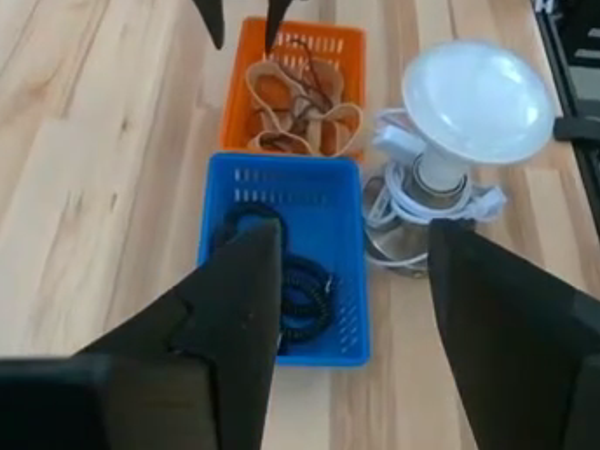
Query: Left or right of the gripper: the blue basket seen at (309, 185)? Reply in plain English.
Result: Left, no doubt.
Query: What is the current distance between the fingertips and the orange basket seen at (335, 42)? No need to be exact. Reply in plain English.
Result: Looks like 17 inches.
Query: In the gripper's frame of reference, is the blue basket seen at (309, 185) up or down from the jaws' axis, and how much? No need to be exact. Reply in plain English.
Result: You'd move 5 inches down.
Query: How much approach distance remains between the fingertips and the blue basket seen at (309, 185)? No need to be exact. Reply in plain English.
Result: It's 13 inches.
